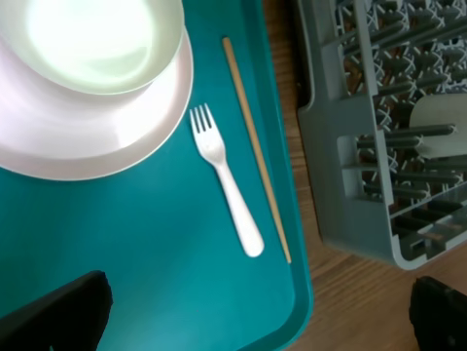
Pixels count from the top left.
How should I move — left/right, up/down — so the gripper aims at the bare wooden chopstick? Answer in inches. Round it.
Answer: 1 in left and 2 in up in the end effector's frame.
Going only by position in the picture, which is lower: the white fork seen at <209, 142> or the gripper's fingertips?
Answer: In the picture, the gripper's fingertips appear lower than the white fork seen at <209, 142>.
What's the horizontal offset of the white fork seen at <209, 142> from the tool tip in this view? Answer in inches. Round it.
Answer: 2 in left, roughly.
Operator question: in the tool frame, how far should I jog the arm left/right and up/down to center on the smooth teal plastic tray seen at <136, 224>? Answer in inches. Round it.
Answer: The in-plane displacement from the gripper axis to the smooth teal plastic tray seen at <136, 224> amounts to 4 in left and 4 in down.
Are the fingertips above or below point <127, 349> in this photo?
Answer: In the photo, the fingertips are above point <127, 349>.
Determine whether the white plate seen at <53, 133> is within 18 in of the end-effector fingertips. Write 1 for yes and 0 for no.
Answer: 1
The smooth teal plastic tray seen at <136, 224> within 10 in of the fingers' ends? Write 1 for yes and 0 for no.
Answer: 1
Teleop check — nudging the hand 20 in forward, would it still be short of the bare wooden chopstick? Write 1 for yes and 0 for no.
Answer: 0
